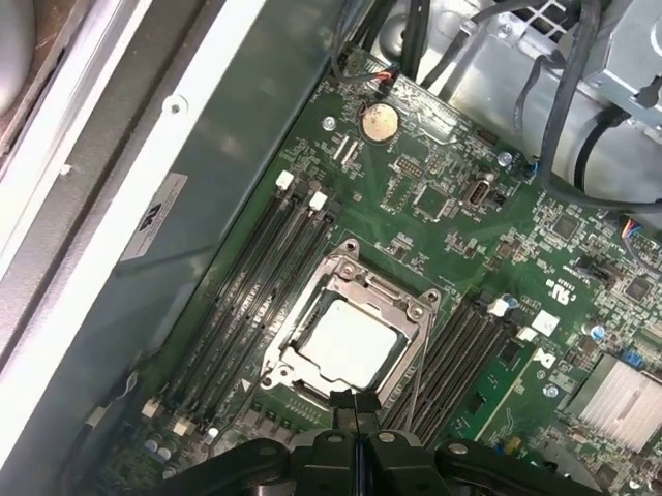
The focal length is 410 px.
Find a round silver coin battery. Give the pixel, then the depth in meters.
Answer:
(378, 123), 0.225 meters

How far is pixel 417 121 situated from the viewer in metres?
0.231

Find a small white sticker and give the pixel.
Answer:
[153, 216]

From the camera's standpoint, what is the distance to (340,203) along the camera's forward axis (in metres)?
0.235

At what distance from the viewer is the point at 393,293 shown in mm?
234

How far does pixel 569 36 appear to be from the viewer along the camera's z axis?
0.625ft

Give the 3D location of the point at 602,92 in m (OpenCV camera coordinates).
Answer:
(0.107, -0.063, 0.159)

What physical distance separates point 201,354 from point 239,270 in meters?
0.056

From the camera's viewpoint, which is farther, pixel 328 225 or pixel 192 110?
pixel 328 225

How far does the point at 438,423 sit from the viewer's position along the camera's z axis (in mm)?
245

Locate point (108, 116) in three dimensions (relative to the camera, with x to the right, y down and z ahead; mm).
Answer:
(-45, -28, 82)

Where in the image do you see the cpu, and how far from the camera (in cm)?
(347, 344), 23.5 cm

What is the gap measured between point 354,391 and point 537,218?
147 mm

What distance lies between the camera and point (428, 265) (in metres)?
0.239

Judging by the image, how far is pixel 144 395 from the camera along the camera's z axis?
245mm

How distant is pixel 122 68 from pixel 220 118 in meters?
0.048

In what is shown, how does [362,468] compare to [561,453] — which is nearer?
[362,468]

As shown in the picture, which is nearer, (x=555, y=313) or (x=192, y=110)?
(x=192, y=110)

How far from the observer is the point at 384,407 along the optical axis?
248mm

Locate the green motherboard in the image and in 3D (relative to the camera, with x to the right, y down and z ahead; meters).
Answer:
(434, 197), at (0.060, -0.032, 0.235)

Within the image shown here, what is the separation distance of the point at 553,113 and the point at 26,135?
29.6cm
